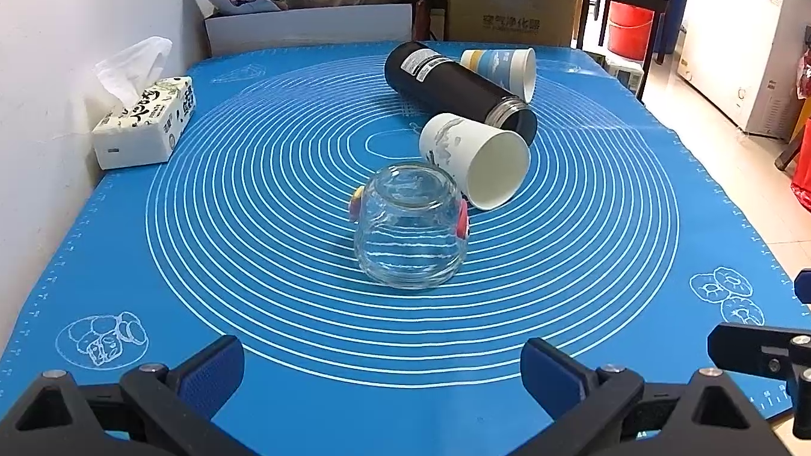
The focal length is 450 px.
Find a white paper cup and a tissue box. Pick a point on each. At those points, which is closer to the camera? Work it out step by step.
White paper cup: pixel (477, 157), depth ~ 33.2 cm
Tissue box: pixel (144, 123), depth ~ 40.8 cm
Comparison: 33.2 < 40.8
Closer: white paper cup
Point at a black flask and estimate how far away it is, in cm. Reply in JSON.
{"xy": [458, 91], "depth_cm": 42.1}
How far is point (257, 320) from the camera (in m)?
0.29
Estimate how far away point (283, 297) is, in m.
0.30
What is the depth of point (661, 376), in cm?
23.9
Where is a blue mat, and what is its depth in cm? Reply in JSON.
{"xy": [263, 323], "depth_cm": 28.5}
